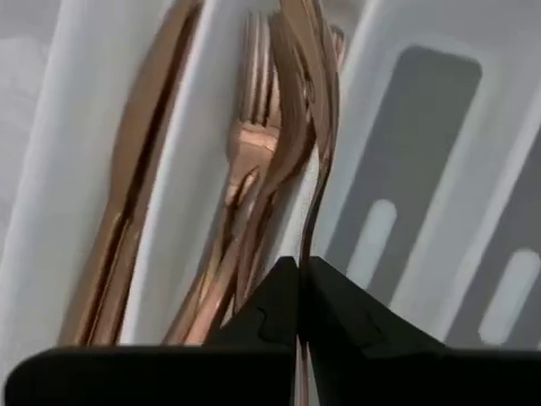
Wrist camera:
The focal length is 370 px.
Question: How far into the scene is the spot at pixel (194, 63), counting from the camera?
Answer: Approximately 14.2 centimeters

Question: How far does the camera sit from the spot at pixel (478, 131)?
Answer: Approximately 15.4 centimeters

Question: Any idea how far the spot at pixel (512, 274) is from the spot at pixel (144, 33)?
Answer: Approximately 20.5 centimeters

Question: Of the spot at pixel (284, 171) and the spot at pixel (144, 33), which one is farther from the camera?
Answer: The spot at pixel (144, 33)

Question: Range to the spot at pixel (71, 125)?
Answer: Approximately 16.7 centimeters

